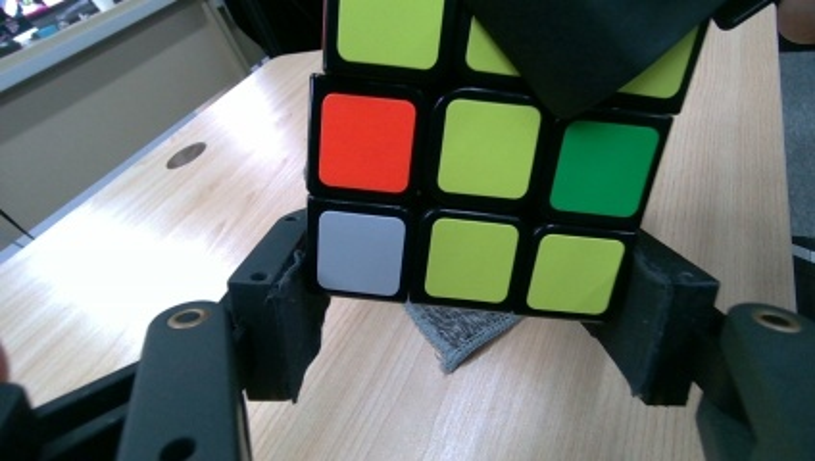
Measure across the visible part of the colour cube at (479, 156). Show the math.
Real span ~ 6.1 cm
Endpoints: (310, 140), (654, 174)
Span in pixels = sqrt((654 - 310)**2 + (174 - 140)**2) = 346 px
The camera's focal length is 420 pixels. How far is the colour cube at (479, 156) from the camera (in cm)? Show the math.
Distance = focal length * real span / span in pixels = 420 * 6.1 / 346 = 7.4 cm
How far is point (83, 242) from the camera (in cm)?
38.5
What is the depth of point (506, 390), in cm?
17.1
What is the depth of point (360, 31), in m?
0.065
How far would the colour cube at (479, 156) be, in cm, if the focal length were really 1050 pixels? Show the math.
Distance = focal length * real span / span in pixels = 1050 * 6.1 / 346 = 18.5 cm
